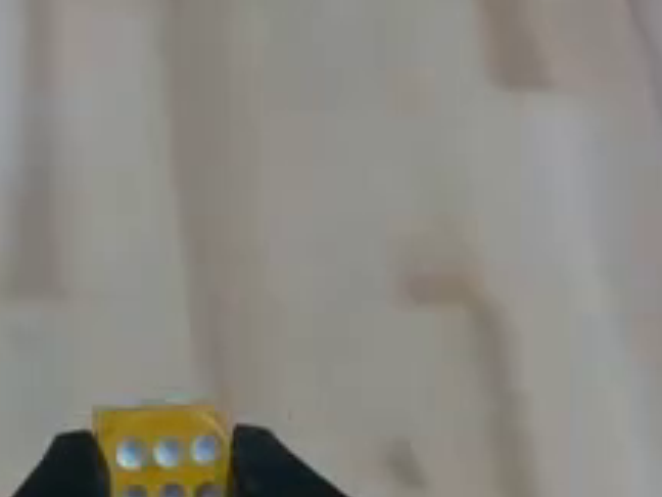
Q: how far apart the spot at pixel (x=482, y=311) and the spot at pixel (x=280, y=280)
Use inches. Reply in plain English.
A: The distance of the spot at pixel (x=482, y=311) from the spot at pixel (x=280, y=280) is about 3.3in.
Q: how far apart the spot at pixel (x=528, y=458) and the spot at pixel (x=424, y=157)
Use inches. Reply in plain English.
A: The distance of the spot at pixel (x=528, y=458) from the spot at pixel (x=424, y=157) is about 5.4in.
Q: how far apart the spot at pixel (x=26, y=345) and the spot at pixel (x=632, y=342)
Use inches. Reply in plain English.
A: The distance of the spot at pixel (x=26, y=345) from the spot at pixel (x=632, y=342) is about 9.7in.
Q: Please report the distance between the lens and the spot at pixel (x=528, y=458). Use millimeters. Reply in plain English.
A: From the viewpoint of this photo, the spot at pixel (x=528, y=458) is 415mm away.
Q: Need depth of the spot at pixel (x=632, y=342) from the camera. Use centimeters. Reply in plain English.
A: Relative to the camera, the spot at pixel (x=632, y=342) sits at a depth of 44.2cm.
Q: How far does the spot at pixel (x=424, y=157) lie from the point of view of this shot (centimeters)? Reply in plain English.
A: The spot at pixel (x=424, y=157) lies at roughly 46.4cm from the camera.
